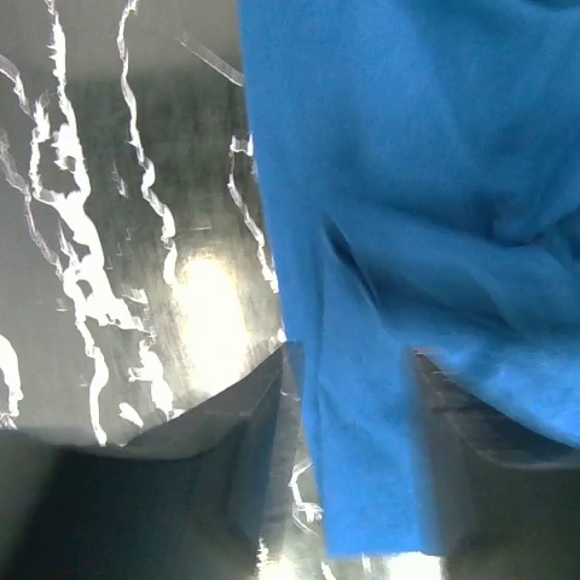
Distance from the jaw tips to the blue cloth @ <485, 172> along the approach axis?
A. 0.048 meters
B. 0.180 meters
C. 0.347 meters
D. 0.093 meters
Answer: D. 0.093 meters
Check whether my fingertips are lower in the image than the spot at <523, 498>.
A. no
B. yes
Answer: A. no
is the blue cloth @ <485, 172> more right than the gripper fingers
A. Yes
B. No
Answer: A. Yes
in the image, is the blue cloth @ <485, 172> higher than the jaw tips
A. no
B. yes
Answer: B. yes
